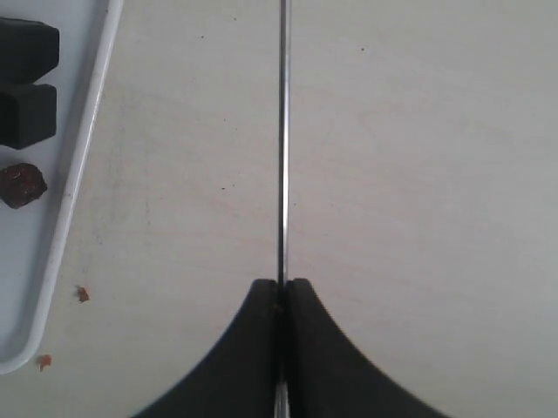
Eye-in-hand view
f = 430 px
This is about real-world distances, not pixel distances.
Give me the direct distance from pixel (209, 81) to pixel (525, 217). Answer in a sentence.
The vector from pixel (209, 81) to pixel (525, 217) has a length of 190 mm.
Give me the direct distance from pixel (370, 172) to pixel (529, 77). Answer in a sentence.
The vector from pixel (370, 172) to pixel (529, 77) has a length of 98 mm.
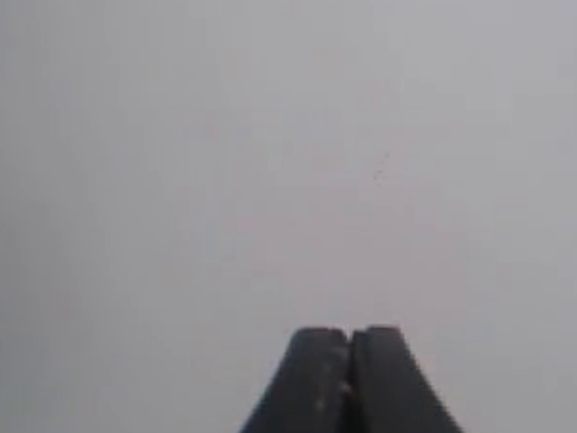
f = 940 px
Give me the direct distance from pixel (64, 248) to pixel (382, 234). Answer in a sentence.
The vector from pixel (64, 248) to pixel (382, 234) has a length of 215 mm.
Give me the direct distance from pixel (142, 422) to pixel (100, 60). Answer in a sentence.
The vector from pixel (142, 422) to pixel (100, 60) has a length of 243 mm.
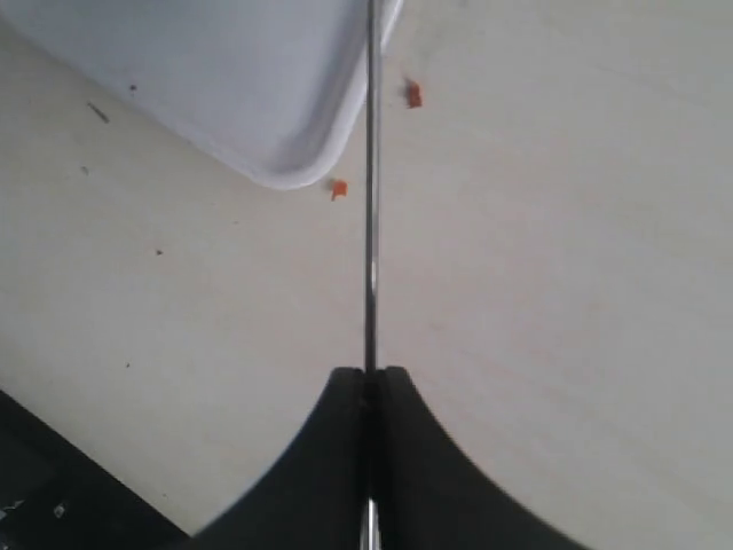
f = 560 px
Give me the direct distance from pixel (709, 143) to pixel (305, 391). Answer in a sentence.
The vector from pixel (709, 143) to pixel (305, 391) has a length of 185 mm.
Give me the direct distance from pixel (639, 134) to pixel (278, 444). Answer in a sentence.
The vector from pixel (639, 134) to pixel (278, 444) has a length of 208 mm.
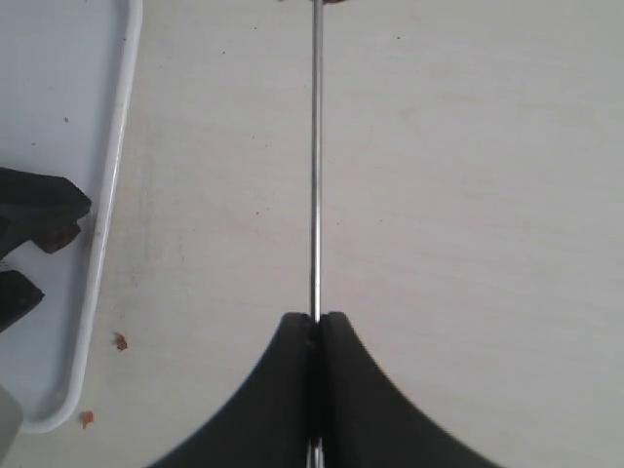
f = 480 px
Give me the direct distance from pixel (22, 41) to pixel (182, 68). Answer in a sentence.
The vector from pixel (22, 41) to pixel (182, 68) has a length of 100 mm.
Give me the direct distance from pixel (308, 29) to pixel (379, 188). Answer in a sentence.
The vector from pixel (308, 29) to pixel (379, 188) has a length of 87 mm.
